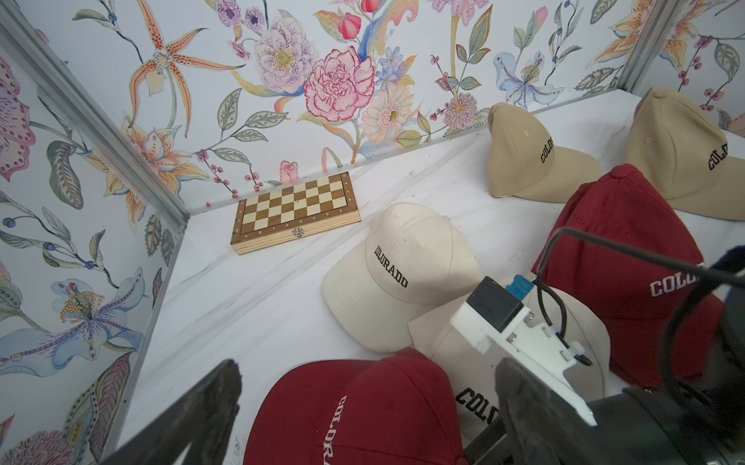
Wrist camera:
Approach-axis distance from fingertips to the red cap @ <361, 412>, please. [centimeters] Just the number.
7.6
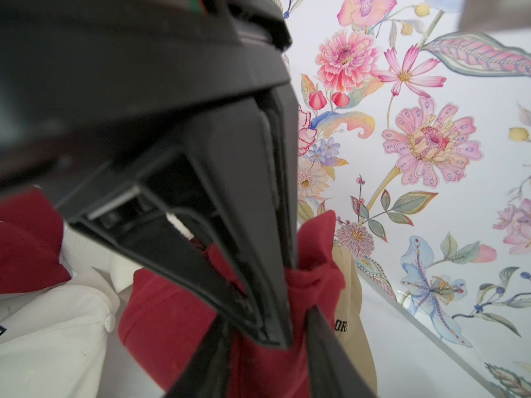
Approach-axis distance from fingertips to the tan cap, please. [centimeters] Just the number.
16.3
